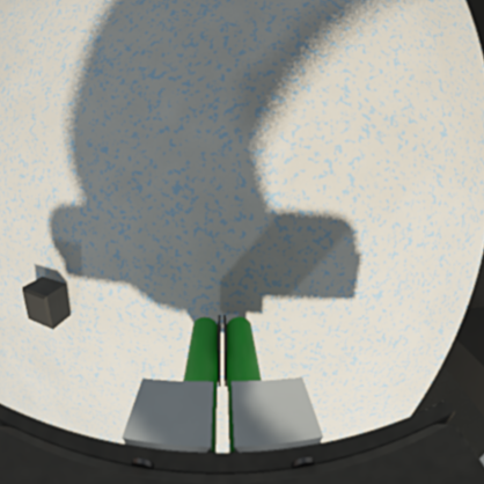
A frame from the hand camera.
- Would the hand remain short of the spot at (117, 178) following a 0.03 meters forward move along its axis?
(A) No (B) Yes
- A
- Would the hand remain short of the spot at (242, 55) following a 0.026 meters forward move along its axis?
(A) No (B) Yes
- A
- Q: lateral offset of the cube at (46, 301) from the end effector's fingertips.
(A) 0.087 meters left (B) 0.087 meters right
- A
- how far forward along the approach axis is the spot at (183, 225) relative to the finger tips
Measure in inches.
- 0.5 inches
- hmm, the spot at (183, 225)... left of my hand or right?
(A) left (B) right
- A
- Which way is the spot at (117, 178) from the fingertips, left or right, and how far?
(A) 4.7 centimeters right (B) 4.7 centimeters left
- B
